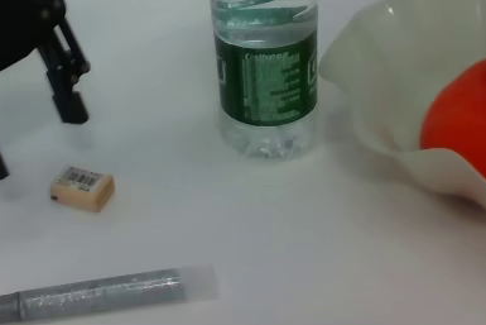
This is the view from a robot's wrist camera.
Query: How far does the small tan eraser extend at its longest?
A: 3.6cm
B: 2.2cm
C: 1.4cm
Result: A
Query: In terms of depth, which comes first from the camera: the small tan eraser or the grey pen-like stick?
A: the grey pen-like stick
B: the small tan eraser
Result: A
